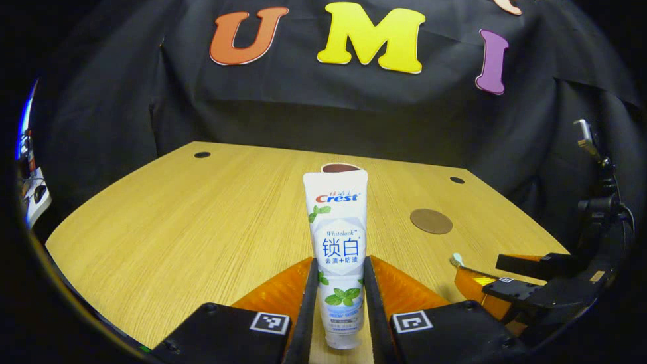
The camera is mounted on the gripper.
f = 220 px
| the coaster at (431, 221)/the wooden desktop at (185, 229) farther from lens | The coaster. |
| dist the coaster at (431, 221) to the white toothpaste tube at (336, 216) | 29.8 centimeters. |
| closest between the white toothpaste tube at (336, 216) and the point at (209, 34) | The white toothpaste tube at (336, 216). |
| camera-to-point at (319, 261) distance | 12.9 centimeters. |
| range to the point at (308, 230) | 32.0 centimeters. |
| the point at (292, 184) depth from viewpoint | 45.3 centimeters. |
